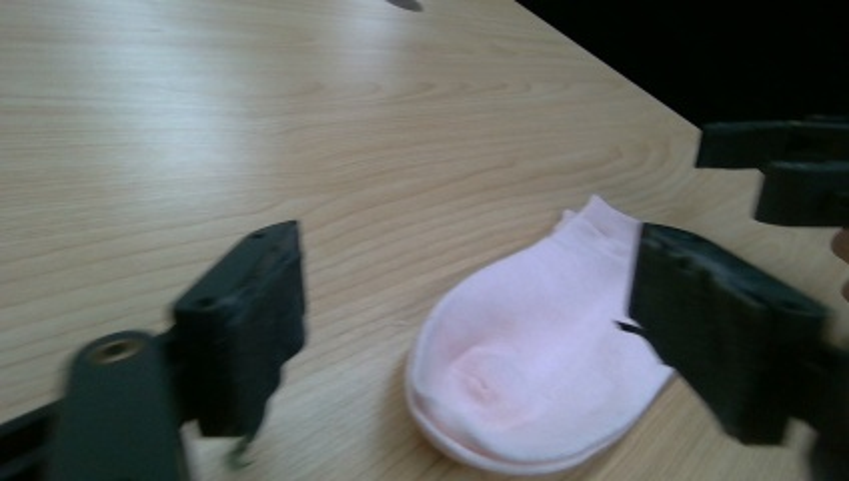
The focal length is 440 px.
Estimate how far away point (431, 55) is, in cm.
36.4
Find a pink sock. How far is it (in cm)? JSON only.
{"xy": [535, 383], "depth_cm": 15.2}
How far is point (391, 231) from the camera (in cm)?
19.5
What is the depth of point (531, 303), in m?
0.174
